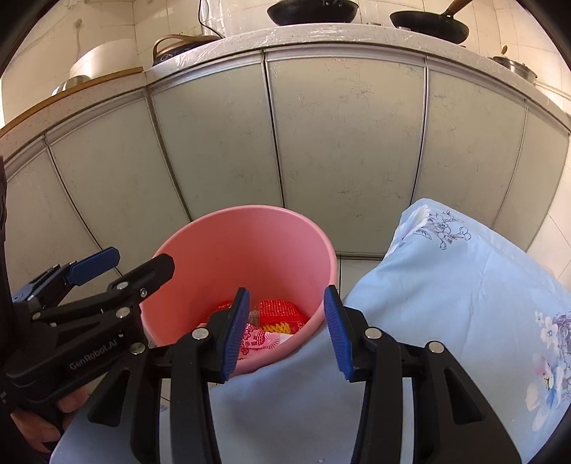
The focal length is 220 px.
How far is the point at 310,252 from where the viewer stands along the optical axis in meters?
0.265

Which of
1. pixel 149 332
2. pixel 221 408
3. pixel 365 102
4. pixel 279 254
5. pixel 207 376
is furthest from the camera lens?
pixel 365 102

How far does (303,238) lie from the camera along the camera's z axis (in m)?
0.272

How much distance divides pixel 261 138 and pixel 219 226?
0.344 meters

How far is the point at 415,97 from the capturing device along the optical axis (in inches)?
15.13

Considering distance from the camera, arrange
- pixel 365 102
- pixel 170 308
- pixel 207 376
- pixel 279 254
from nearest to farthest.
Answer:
pixel 207 376
pixel 170 308
pixel 279 254
pixel 365 102

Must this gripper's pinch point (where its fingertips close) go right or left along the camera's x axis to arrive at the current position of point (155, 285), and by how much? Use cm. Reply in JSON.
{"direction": "left", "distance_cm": 7.8}

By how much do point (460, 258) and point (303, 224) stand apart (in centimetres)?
19.6

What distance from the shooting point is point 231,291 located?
0.367 meters

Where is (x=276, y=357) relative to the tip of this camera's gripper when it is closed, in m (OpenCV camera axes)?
(-0.009, 0.054, 0.016)

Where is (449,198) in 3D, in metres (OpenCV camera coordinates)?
(0.503, -0.115, 0.535)

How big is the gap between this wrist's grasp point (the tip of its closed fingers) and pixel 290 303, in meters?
0.247

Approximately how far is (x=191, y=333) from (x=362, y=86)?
551mm

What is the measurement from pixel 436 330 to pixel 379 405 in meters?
0.156

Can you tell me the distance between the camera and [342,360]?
74mm

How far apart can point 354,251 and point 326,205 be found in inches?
8.62

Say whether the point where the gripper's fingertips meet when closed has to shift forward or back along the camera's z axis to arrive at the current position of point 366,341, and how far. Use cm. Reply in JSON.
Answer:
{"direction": "back", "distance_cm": 5.7}

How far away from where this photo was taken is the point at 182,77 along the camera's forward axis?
0.439m

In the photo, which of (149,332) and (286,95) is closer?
(149,332)

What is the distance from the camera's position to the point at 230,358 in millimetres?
74

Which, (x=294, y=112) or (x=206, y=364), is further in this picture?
(x=294, y=112)

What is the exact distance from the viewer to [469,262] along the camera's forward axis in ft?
0.611

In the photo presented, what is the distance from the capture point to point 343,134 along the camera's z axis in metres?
0.497

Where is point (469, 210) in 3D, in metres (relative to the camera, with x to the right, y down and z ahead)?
(0.610, -0.083, 0.540)

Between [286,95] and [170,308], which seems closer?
[170,308]

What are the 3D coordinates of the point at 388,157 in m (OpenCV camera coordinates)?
(0.269, -0.205, 0.511)

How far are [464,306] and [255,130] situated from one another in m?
0.571
